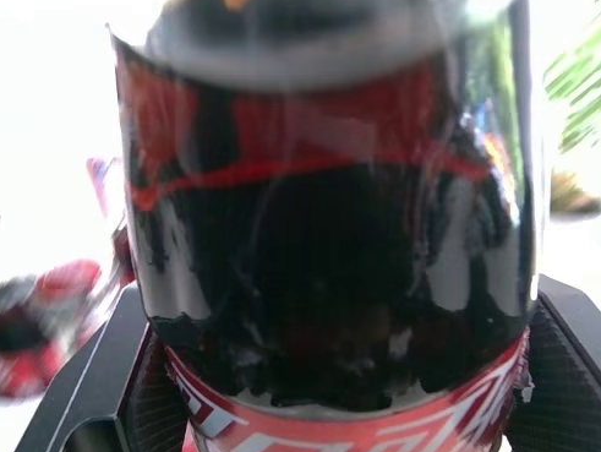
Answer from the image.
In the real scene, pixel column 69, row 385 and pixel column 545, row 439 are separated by 65 mm, point to point.
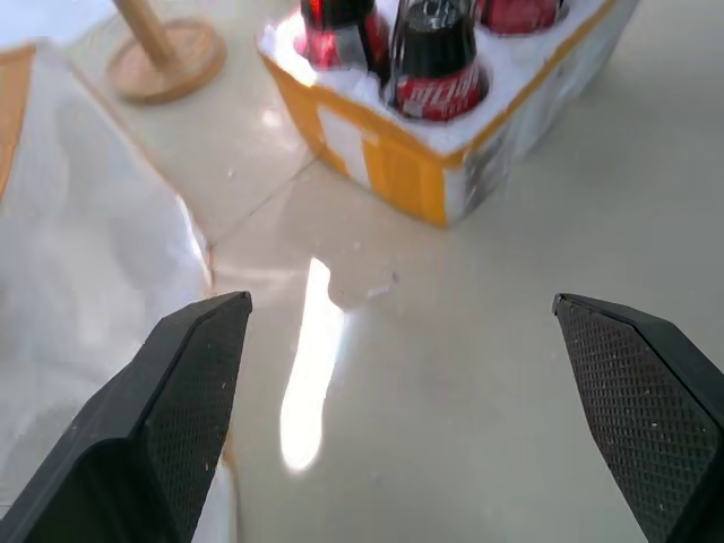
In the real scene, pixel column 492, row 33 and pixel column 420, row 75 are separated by 76 mm, point to point.
